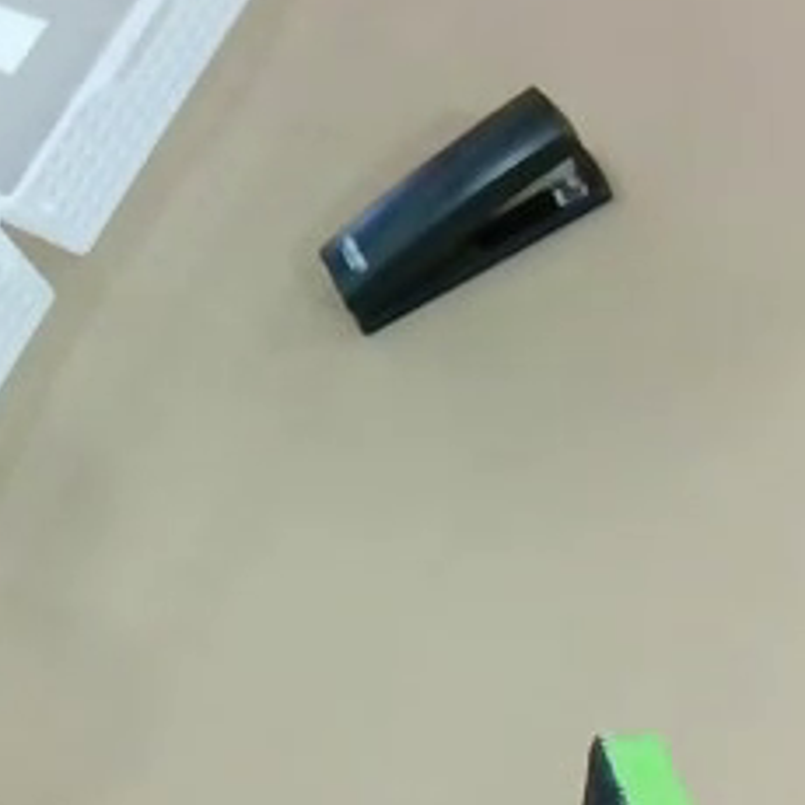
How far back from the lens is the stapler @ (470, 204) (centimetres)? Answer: 47.9cm
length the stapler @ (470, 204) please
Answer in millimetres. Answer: 111mm
